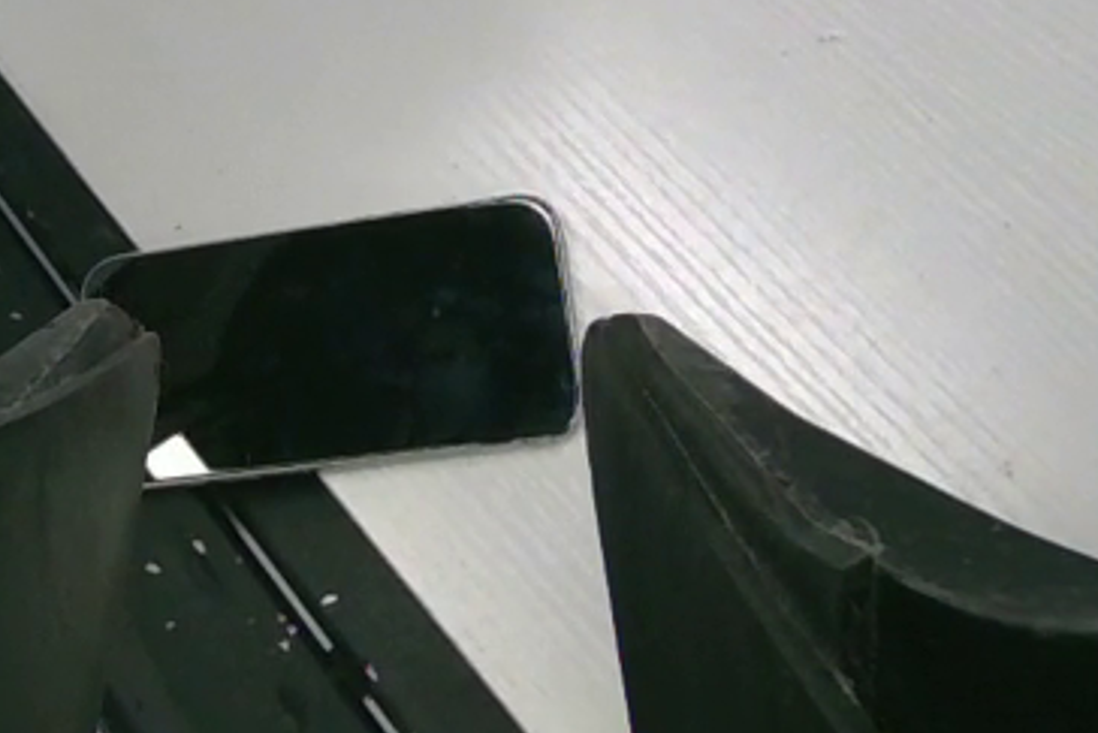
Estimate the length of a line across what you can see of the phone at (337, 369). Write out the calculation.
True size ≈ 6.8 cm
Endpoints: (316, 230), (351, 460)
Size in pixels = √((351 − 316)² + (460 − 230)²) = 233 px
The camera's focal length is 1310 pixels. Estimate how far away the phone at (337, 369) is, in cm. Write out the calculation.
Depth = focal length × true size / size in pixels = 1310 × 6.8 / 233 = 38.2 cm
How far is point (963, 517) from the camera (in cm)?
8.9
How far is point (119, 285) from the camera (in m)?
0.404
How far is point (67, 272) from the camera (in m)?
0.418
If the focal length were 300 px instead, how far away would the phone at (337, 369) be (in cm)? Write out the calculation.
Depth = focal length × true size / size in pixels = 300 × 6.8 / 233 = 8.8 cm
